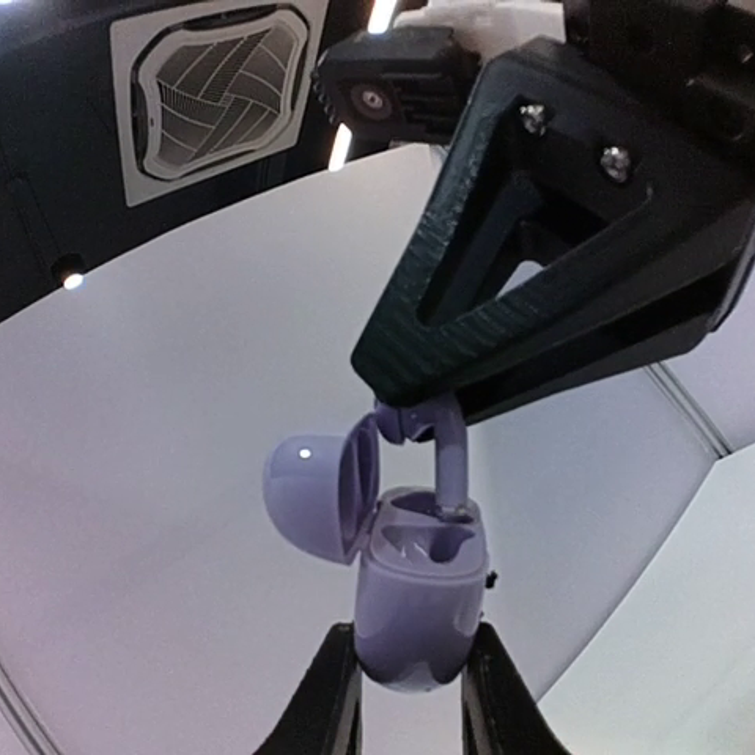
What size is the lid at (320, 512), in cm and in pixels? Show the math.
Real span ≈ 2.1 cm
Edges: (320, 434), (320, 556)
Apparent span = 556 - 434 = 122 px
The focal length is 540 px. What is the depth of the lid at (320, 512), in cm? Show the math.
Depth = focal length · real span / apparent span = 540 · 2.1 / 122 = 9.3 cm
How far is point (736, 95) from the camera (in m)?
0.071
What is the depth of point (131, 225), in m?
2.350
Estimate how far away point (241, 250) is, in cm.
85.7
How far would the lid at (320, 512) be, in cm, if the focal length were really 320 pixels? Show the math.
Depth = focal length · real span / apparent span = 320 · 2.1 / 122 = 5.5 cm
